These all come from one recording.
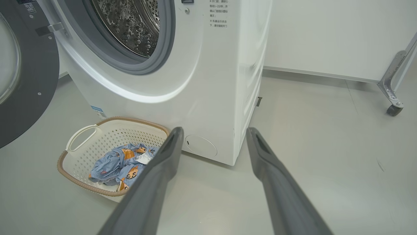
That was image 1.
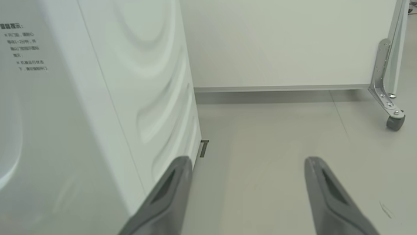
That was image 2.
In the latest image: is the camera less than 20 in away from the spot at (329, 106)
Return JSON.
{"estimate": false}

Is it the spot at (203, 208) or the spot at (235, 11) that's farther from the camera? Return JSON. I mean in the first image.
{"estimate": "spot at (203, 208)"}

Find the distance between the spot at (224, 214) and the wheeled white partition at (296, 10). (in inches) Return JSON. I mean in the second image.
{"estimate_in": 23.9}

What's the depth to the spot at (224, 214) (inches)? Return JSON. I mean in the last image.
{"estimate_in": 24.5}

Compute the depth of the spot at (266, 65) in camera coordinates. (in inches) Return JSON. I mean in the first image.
{"estimate_in": 34.3}

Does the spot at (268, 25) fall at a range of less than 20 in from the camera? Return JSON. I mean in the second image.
{"estimate": false}

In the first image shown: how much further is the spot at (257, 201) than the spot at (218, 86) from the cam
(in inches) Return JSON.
{"estimate_in": 4.5}

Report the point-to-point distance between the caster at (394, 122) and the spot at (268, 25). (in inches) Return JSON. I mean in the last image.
{"estimate_in": 18.3}

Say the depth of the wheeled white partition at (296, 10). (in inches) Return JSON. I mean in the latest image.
{"estimate_in": 33.4}

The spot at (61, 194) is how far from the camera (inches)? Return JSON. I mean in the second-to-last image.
{"estimate_in": 19.9}

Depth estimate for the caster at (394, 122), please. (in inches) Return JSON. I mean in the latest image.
{"estimate_in": 31.3}

